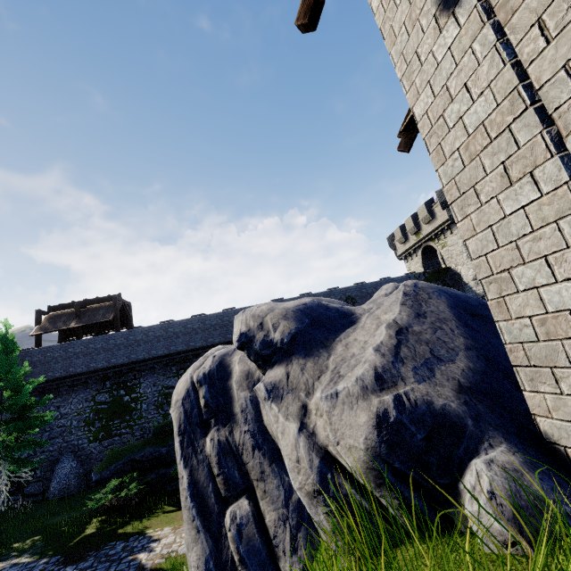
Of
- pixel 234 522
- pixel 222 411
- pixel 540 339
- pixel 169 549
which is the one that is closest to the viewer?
pixel 540 339

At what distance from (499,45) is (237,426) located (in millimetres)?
4923

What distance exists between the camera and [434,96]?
8.56 ft

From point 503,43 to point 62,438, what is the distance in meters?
29.3

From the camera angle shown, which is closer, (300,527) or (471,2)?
(471,2)

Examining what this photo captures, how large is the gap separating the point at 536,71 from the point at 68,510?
23102 millimetres

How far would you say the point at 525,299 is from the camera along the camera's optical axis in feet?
6.99

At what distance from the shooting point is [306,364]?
132 inches

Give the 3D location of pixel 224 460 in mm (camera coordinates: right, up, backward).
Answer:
(-861, -2471, -4023)

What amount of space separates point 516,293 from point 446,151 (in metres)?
1.38

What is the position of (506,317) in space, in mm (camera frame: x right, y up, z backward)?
(1790, -257, -2314)

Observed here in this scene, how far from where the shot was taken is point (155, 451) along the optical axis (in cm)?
1633

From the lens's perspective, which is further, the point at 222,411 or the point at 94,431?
the point at 94,431

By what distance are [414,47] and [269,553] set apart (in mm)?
5579

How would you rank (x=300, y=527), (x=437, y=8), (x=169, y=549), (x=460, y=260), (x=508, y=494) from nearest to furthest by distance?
(x=508, y=494) < (x=437, y=8) < (x=300, y=527) < (x=169, y=549) < (x=460, y=260)

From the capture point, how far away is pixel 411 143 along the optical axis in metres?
6.90

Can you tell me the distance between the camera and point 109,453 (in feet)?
58.4

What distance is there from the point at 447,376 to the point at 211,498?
135 inches

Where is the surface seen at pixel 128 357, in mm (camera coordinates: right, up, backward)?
(-12323, -5652, -22469)

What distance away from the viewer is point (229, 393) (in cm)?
471

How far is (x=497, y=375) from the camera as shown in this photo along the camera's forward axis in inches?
111

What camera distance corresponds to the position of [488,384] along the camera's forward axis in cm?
268

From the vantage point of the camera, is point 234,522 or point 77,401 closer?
point 234,522
